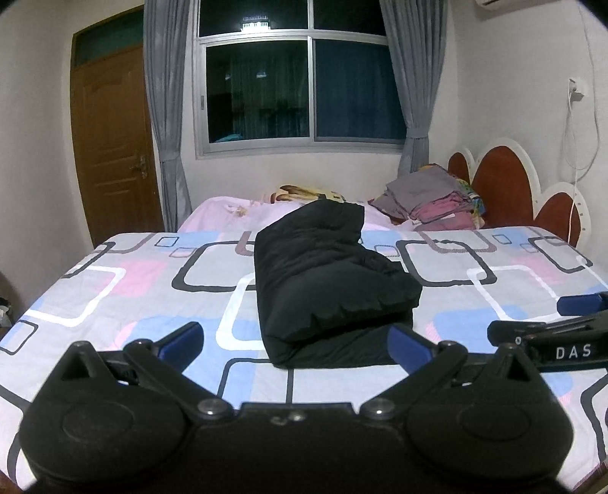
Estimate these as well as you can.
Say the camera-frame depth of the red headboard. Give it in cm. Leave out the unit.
141.2

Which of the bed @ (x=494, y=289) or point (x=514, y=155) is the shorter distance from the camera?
bed @ (x=494, y=289)

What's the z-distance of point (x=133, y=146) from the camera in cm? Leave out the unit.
176.8

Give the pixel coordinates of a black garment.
(x=327, y=280)

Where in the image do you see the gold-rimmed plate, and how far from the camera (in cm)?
Not in view.

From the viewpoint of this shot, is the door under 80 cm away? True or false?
False.

